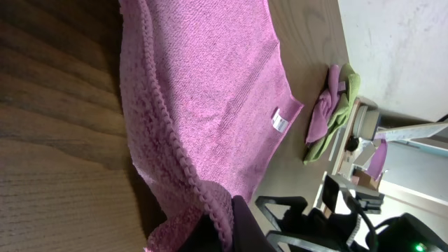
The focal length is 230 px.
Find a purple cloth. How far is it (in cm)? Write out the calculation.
Location: (329, 98)
Edge pixels: (312, 142), (339, 69)
Apparent size = sqrt((339 - 312)**2 + (142 - 69)**2) = 78 px
Physical size ~ 18.4 cm
Distance from the camera = focal length * physical size / apparent size = 230 * 18.4 / 78 = 54.3 cm
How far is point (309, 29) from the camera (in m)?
0.377
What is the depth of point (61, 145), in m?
0.125
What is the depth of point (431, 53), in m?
0.615
